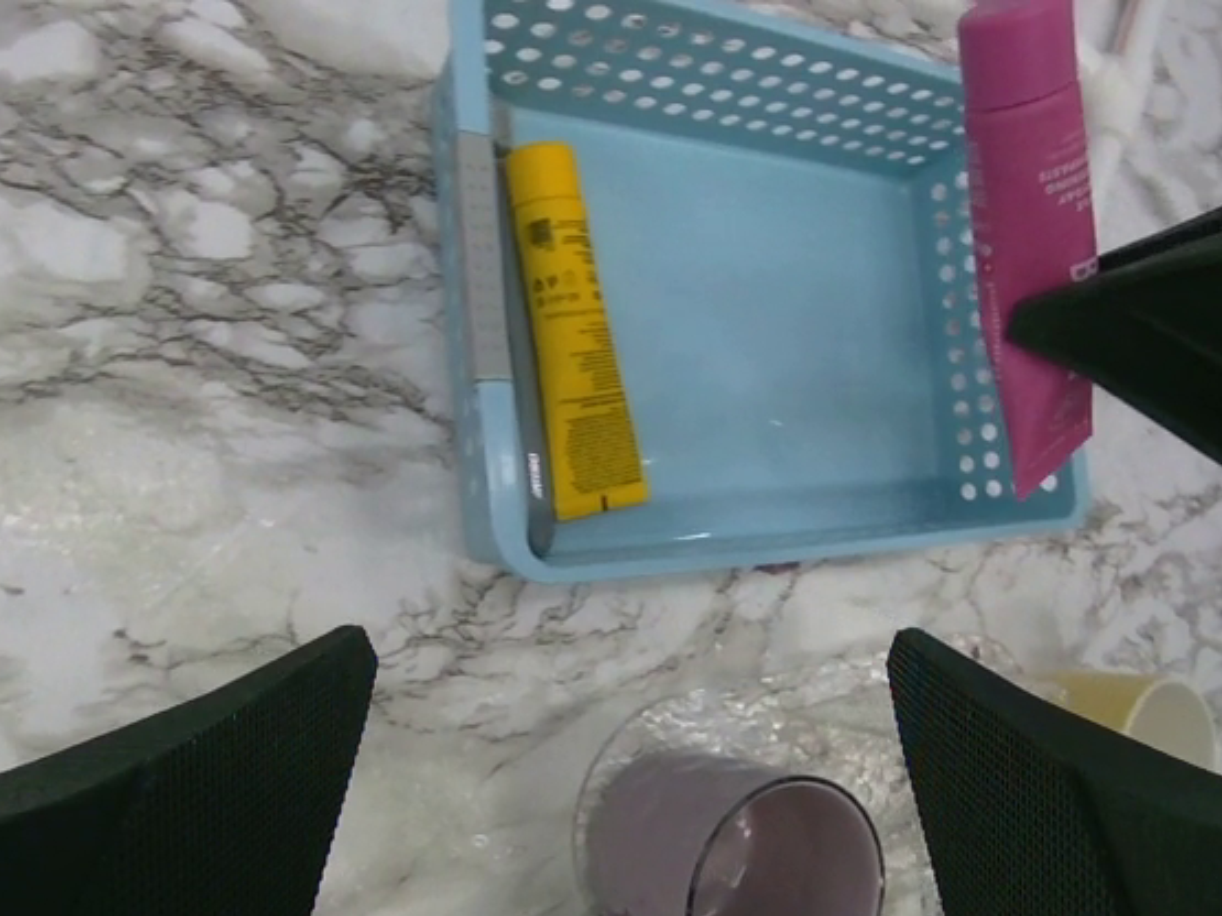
- Check the length of the yellow tube @ column 595, row 456.
- Somewhere around 5.8 in.
- Planning a pinch grasp: is the yellow tube @ column 595, row 456 narrower than the 2.2 in finger gap? True or false?
- True.
- Based on this photo, what's the distance between the blue basket @ column 771, row 164 and the pink tube @ column 1029, row 175?
- Somewhere around 8.8 in.
